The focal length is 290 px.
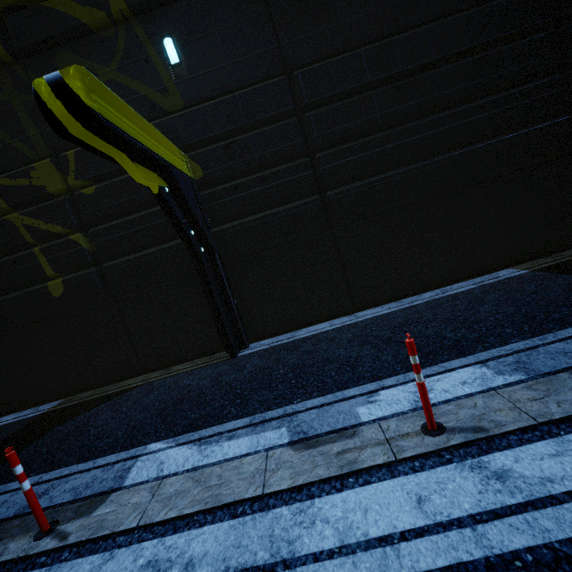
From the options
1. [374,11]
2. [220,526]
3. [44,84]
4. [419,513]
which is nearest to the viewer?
[419,513]

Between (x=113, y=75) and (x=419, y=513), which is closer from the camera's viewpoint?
(x=419, y=513)

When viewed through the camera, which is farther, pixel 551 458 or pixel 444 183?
pixel 444 183

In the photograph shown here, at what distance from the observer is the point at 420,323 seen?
5.41m

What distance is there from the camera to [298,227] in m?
7.05

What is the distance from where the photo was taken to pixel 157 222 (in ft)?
23.3

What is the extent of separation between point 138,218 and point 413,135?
690 centimetres

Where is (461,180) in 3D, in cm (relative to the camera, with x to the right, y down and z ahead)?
(418, -252, 681)

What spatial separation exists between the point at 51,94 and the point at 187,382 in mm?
5179

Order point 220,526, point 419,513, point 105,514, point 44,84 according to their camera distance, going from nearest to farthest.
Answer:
point 419,513, point 220,526, point 105,514, point 44,84

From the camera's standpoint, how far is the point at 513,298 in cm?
523

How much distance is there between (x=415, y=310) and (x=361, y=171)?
3.48m

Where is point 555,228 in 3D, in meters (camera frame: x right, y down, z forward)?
(6.69, -1.43, 7.11)

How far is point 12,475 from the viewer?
14.6 feet

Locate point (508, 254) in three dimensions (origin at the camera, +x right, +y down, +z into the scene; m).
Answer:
(5.61, -0.80, 7.22)

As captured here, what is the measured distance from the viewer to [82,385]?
797 cm

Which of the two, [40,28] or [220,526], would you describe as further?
[40,28]

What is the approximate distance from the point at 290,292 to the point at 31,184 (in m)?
6.94

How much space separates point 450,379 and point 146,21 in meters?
9.60

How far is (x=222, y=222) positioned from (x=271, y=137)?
7.72 ft

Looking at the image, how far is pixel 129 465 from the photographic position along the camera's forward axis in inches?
148

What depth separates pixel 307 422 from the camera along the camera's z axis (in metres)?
3.48

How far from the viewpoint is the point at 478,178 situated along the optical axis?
6820 millimetres
